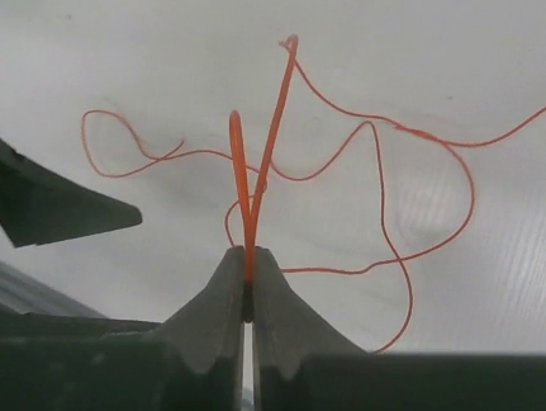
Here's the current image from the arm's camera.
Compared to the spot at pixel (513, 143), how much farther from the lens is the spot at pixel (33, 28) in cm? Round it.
by 19 cm
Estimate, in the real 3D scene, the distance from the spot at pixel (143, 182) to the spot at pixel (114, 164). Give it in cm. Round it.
Best guess: 4 cm.
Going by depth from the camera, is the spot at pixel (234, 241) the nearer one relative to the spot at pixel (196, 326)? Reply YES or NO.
NO
